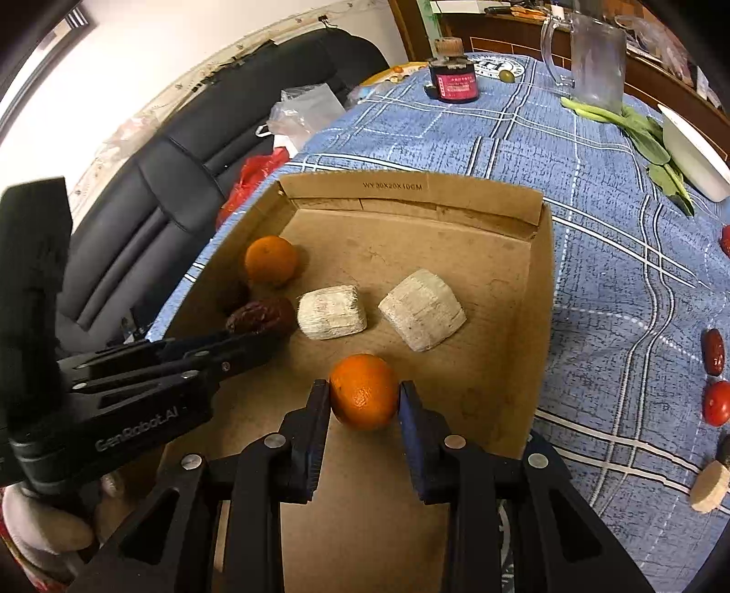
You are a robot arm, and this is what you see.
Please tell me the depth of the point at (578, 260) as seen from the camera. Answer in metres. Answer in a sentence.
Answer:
Measured from the camera, the point at (578, 260) is 0.137 m away.
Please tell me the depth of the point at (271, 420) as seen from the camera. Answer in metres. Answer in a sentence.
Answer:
Measured from the camera, the point at (271, 420) is 0.146 m away.
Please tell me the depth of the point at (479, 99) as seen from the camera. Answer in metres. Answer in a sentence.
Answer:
Measured from the camera, the point at (479, 99) is 0.252 m away.
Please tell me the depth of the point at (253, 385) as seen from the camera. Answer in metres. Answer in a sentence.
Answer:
Measured from the camera, the point at (253, 385) is 0.161 m away.
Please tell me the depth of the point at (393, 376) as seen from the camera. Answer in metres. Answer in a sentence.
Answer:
Measured from the camera, the point at (393, 376) is 0.114 m away.
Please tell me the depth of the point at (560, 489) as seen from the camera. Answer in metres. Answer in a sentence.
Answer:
Measured from the camera, the point at (560, 489) is 0.049 m away.
